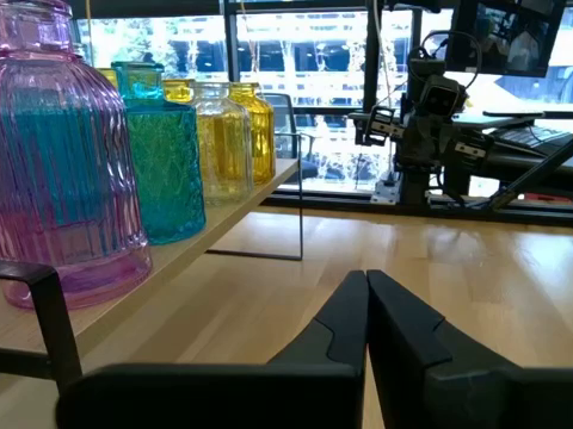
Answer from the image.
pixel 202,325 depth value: 42 cm
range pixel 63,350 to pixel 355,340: 16 cm
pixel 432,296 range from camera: 45 cm
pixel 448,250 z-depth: 57 cm
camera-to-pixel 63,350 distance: 17 cm
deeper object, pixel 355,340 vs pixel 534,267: pixel 534,267
